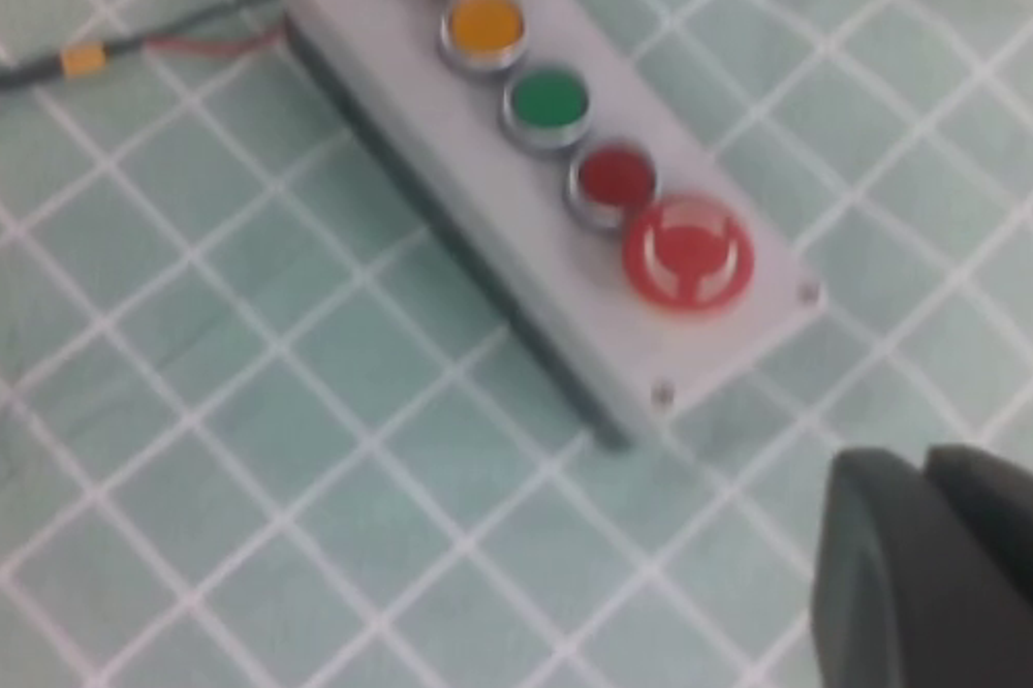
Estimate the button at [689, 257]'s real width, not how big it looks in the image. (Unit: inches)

1.5 inches

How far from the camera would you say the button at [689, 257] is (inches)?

14.3 inches

